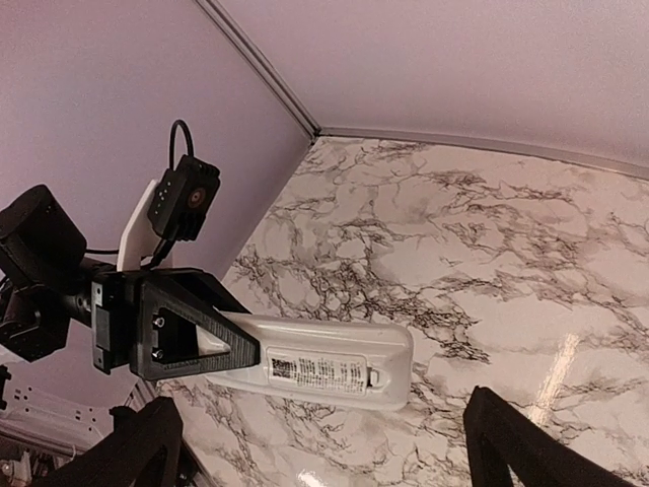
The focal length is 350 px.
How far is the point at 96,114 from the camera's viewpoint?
1.777 ft

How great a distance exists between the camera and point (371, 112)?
27.25 inches

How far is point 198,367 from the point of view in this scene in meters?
0.191

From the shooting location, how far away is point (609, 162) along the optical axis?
38.3 centimetres

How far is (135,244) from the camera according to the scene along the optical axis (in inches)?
8.41

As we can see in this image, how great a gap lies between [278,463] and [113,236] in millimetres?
515

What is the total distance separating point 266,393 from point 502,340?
311 millimetres

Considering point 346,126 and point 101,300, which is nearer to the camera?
point 101,300

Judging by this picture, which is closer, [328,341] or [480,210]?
[328,341]

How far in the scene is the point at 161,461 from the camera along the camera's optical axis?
0.079m

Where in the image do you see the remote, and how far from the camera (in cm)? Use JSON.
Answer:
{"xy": [335, 363], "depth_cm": 17.2}

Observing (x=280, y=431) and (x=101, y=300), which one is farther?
(x=280, y=431)

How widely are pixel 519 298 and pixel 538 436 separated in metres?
0.380

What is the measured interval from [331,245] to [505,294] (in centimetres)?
31.0

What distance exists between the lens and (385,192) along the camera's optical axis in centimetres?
60.6

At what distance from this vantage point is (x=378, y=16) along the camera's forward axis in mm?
458

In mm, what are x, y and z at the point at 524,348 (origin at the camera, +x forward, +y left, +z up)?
(350, -246, -127)

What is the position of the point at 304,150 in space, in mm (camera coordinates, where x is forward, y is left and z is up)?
(845, 29, 223)
